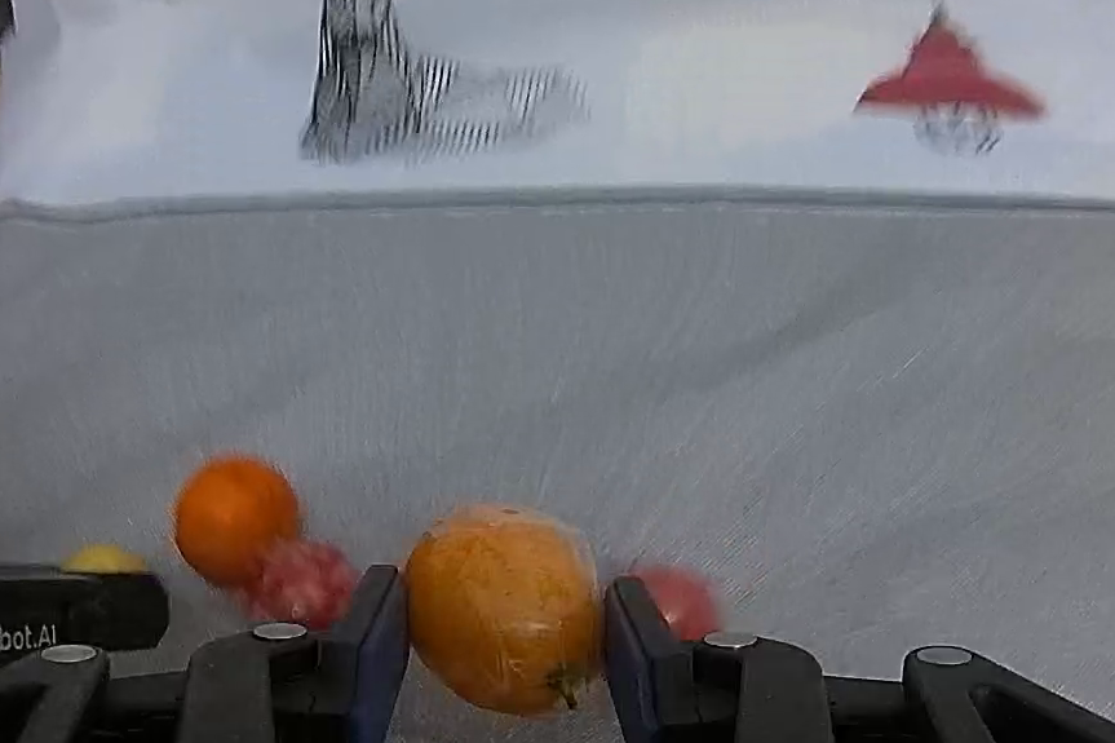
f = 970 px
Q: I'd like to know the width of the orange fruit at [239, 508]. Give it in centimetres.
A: ~3.6cm
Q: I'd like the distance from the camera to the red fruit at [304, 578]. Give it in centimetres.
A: ~24.0cm
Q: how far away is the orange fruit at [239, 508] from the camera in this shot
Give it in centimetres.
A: ~25.0cm
